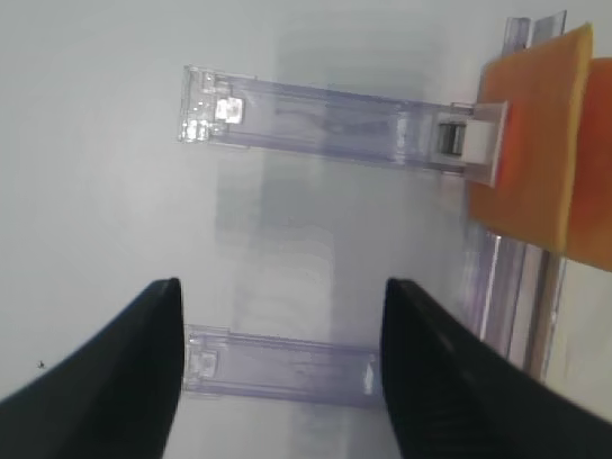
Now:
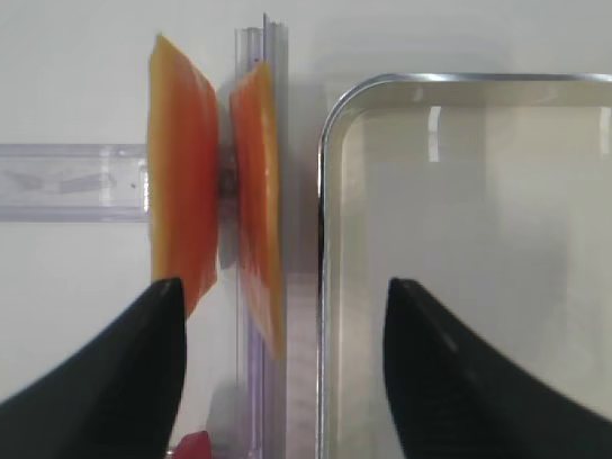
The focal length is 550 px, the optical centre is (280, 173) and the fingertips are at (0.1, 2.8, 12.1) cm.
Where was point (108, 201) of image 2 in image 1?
[387, 147]
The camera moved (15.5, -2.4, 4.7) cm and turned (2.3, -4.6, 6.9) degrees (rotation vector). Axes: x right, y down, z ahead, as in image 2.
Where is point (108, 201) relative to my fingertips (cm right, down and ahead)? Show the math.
In image 1: (387, 147)
Lens distortion: small
Without the rotation = (387, 147) rotated by (-2.3, 4.6, -6.9) degrees = (431, 153)
Shift in x = 431 - 108 = 323 px
Pixels from centre = 431 - 280 = 151 px
Depth = (focal length * move right - pixels from centre * move ahead) / shift = (550 * 15.5 - 151 * 4.7) / 323 = (8525 - 709.7) / 323 = 7815.3 / 323 = 24.2 cm
Right of the camera = (x - centre x) * depth / focal length = (108 - 280) * 24.2 / 550 = -7.6 cm
Down from the camera = (y - centre y) * depth / focal length = (201 - 173) * 24.2 / 550 = 1.2 cm
From the fingertips = (right, down, depth) - fingertips = (-7.6, 1.2, 24.2) - (0.1, 2.8, 12.1) = (-7.7, -1.6, 12.1) cm
If I closed now, would that point be between the fingertips? no
